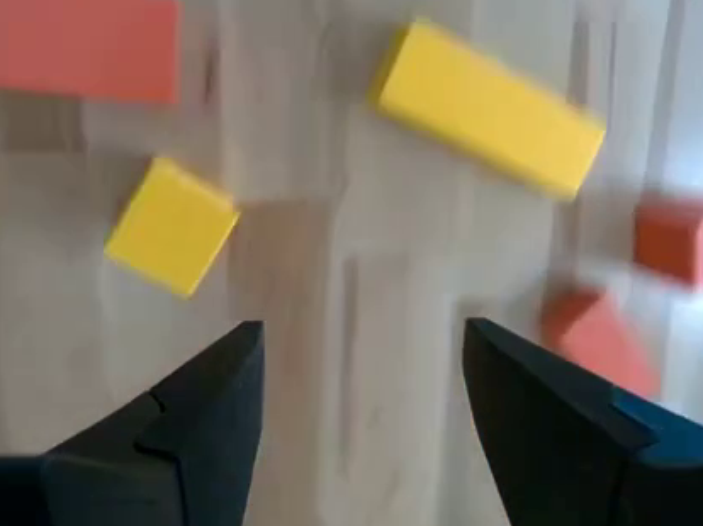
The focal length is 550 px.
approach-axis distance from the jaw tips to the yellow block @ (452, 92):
0.100 m
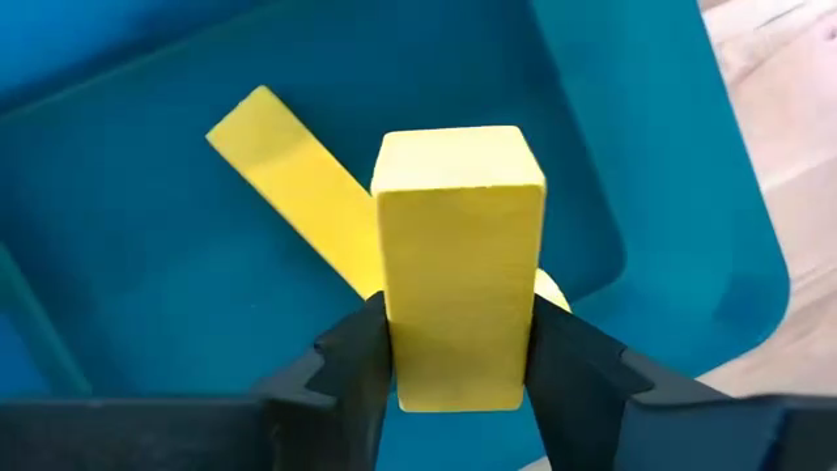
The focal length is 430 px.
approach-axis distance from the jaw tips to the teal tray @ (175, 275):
0.060 m
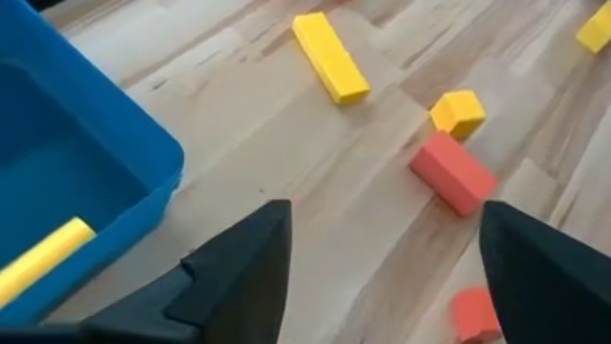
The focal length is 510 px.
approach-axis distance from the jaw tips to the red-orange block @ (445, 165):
0.261 m
